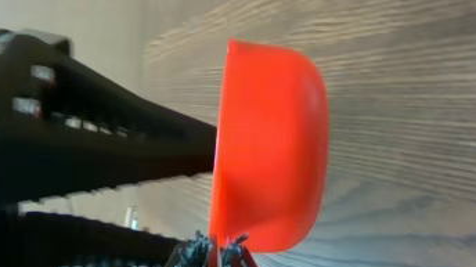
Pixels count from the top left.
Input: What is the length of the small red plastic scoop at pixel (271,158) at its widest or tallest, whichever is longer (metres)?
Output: around 0.057 m
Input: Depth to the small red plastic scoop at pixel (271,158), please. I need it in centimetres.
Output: around 11.2 cm
